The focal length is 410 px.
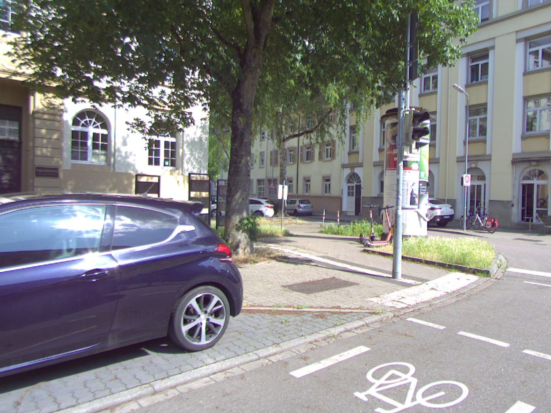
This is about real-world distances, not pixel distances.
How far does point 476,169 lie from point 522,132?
11.2 ft

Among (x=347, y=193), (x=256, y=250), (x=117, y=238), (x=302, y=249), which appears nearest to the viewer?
(x=117, y=238)

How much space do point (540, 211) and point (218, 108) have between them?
1929 cm

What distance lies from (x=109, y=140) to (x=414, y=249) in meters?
14.6

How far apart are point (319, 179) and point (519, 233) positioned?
20765 millimetres

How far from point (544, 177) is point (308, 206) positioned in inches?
728

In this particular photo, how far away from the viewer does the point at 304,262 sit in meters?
8.70

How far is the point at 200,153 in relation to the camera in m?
21.4

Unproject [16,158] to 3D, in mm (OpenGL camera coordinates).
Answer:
(-10310, 1838, -16969)

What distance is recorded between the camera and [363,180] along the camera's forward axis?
1288 inches

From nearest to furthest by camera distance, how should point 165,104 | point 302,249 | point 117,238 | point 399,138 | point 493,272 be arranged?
point 117,238, point 399,138, point 493,272, point 302,249, point 165,104

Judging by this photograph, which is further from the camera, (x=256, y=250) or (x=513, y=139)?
(x=513, y=139)

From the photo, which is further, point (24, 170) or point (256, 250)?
point (24, 170)

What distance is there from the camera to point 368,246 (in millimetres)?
11294

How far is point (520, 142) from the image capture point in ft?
74.1

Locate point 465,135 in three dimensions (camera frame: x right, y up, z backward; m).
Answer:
(12.22, 4.39, -25.32)

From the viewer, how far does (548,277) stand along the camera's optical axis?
25.6 feet

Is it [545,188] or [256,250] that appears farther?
[545,188]

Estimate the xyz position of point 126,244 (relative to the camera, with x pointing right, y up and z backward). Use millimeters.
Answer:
(-1281, -317, -3616)

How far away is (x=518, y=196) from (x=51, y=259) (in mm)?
25041

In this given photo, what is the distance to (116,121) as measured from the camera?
1880cm

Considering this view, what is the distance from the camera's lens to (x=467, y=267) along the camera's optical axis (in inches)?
333

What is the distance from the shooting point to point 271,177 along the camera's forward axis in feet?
155
